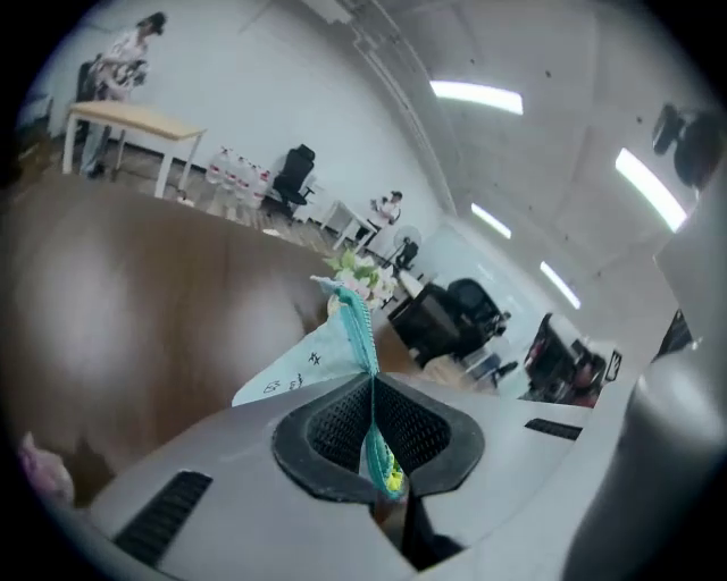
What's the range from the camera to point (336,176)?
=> 9.6 ft
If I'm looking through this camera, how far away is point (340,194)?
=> 10.6 ft
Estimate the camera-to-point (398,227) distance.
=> 15.8 ft
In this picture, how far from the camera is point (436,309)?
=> 2.9 ft
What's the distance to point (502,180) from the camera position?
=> 10.1 ft
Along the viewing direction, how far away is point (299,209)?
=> 9.2 ft
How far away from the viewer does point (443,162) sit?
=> 10.9 ft
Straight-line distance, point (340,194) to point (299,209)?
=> 3.1 ft
